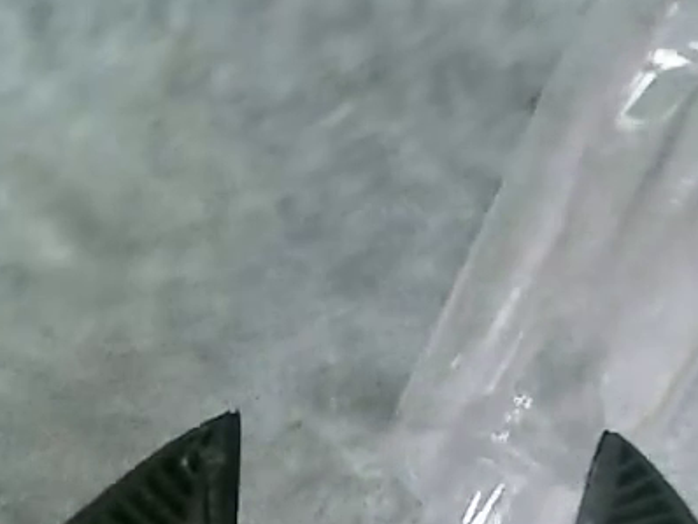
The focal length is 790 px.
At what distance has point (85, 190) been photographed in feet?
0.464

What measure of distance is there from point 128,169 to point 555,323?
3.44 inches

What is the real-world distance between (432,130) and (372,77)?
0.014 meters

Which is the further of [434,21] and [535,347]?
[535,347]

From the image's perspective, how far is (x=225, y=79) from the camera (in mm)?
138

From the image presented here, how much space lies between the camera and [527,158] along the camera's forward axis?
148 millimetres

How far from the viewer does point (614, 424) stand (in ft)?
0.551

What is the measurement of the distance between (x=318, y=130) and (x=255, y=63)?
16mm

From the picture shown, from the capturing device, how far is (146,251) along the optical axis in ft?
0.479

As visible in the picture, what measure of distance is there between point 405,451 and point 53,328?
2.97 inches

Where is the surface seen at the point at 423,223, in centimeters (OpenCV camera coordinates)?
(1.4, -0.7, 15.0)

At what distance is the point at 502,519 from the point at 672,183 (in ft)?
0.261

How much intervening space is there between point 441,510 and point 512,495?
16 mm

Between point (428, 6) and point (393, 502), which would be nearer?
point (428, 6)

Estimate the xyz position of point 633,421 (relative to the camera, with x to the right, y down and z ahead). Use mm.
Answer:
(61, 34, 168)

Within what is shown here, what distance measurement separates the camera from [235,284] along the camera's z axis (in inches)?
5.91

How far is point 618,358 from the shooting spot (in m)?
0.163

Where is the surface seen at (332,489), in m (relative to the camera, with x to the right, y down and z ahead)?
(-0.004, 0.049, 0.166)

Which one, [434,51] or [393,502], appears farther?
[393,502]

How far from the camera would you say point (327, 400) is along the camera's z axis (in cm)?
15.9

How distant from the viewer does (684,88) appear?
14.7cm
